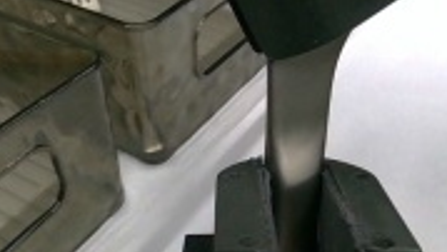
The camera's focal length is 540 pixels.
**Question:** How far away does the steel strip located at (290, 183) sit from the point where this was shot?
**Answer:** The camera is 95 millimeters from the steel strip located at (290, 183).

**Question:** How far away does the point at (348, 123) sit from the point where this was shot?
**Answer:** The camera is 289 millimeters from the point at (348, 123).

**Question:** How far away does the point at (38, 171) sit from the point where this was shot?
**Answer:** The camera is 260 millimeters from the point at (38, 171).

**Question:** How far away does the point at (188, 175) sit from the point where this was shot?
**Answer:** The camera is 261 millimeters from the point at (188, 175).

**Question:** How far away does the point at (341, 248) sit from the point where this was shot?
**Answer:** The camera is 82 millimeters from the point at (341, 248).

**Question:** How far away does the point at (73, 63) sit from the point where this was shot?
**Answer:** The camera is 213 millimeters from the point at (73, 63).

